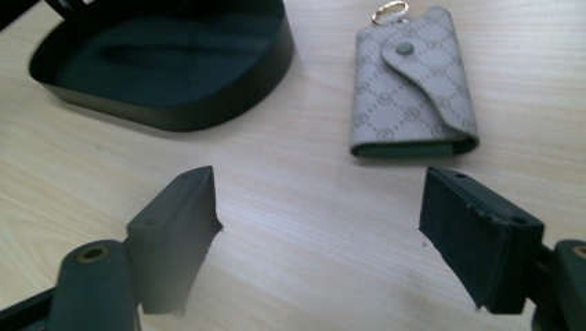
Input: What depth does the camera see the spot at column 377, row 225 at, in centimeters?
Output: Depth: 15.6cm.
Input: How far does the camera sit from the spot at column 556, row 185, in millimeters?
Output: It's 144mm away.
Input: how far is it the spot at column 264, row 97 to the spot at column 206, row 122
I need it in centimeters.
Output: My estimate is 4.7cm.
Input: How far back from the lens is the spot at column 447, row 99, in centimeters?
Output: I'd estimate 15.4cm.
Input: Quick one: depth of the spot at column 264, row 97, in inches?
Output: About 9.0in.
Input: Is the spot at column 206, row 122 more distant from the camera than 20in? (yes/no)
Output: no
